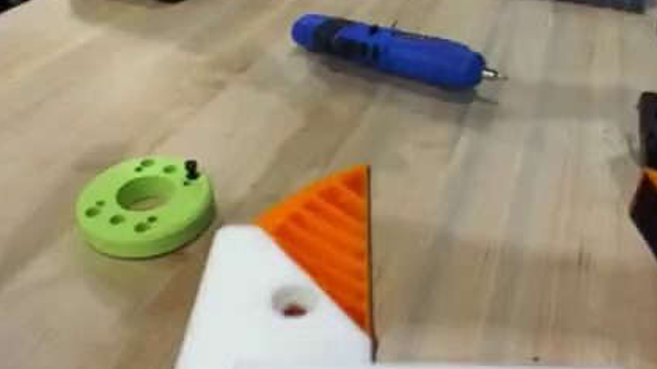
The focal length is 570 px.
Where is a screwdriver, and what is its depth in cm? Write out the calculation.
Pixel: (437, 62)
Opposite edges: (293, 25), (506, 79)
Apparent span = √((506 − 293)² + (79 − 25)²) = 220 px
Real span ≈ 22.9 cm
Distance = focal length × real span ÷ apparent span = 570 × 22.9 ÷ 220 = 59.3 cm
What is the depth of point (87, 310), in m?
0.340
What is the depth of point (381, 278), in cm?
37.1
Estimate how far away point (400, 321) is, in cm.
34.6
